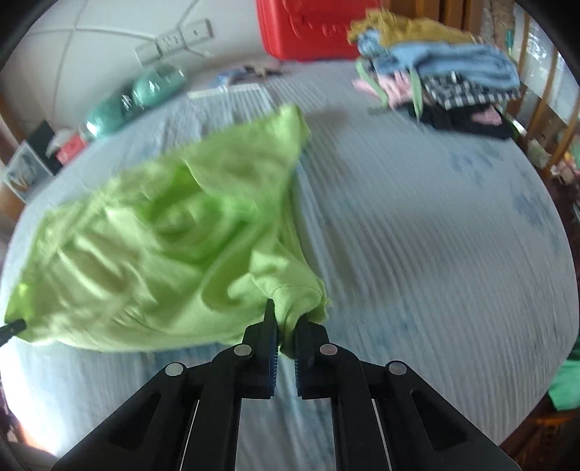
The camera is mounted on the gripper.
Looking at this photo, is the spot at column 381, row 322 farther from the camera than the spot at column 389, row 133? True or false?
false
What's nearer the camera in this picture, the spot at column 292, row 294 or the spot at column 407, row 250? Answer in a sentence.
In the depth comparison of the spot at column 292, row 294 and the spot at column 407, row 250, the closer one is the spot at column 292, row 294.
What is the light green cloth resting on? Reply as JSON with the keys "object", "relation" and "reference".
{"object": "light green cloth", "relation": "on", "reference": "table"}
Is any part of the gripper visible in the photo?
Yes, its dark jaws are visible at the bottom of the photo.
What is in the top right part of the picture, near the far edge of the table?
A pile of folded cloths
What's the distance from my viewpoint to the garment @ column 163, row 246? Round it. Answer in a sentence.
The garment @ column 163, row 246 has a depth from the camera of 18 centimetres.
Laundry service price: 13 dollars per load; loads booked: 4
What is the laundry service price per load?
13 dollars
